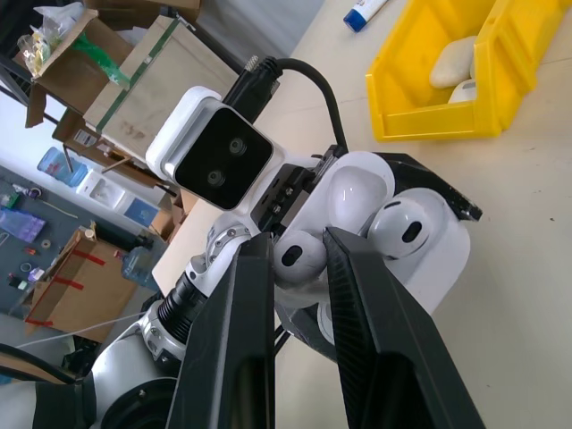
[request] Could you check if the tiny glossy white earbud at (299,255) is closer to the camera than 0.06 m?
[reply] No
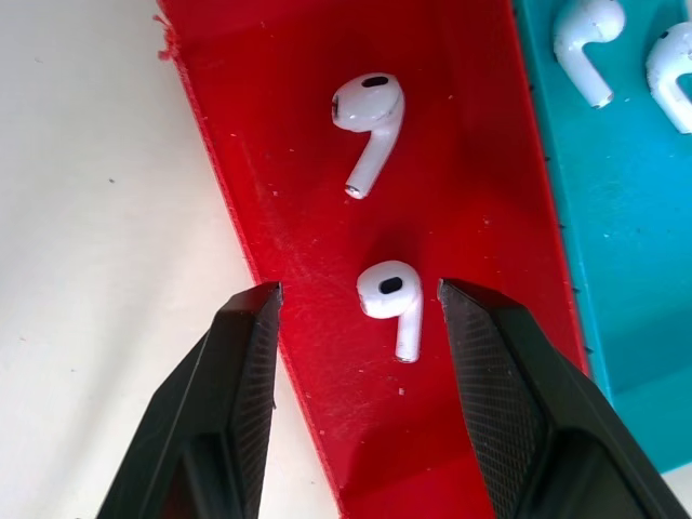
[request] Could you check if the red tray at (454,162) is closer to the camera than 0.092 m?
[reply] No
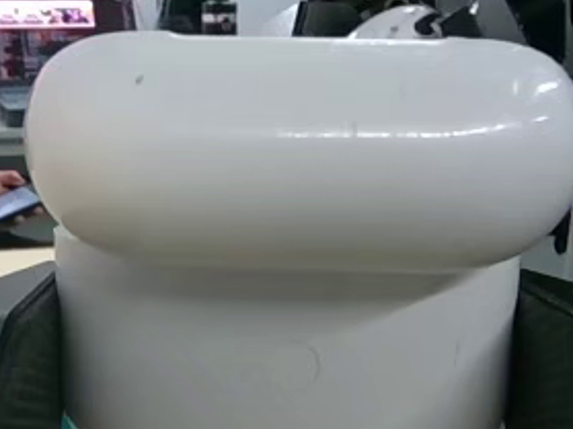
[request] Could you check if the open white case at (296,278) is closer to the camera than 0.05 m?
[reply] No
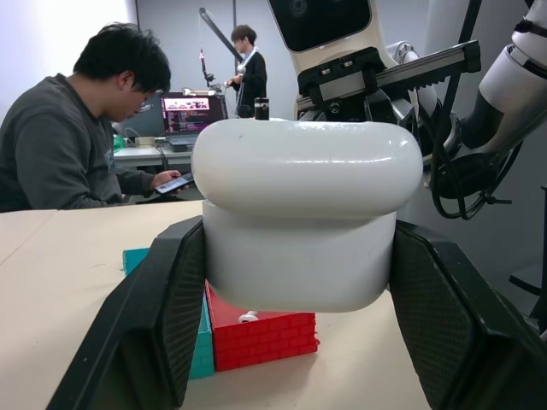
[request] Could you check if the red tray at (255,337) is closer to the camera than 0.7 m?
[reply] Yes
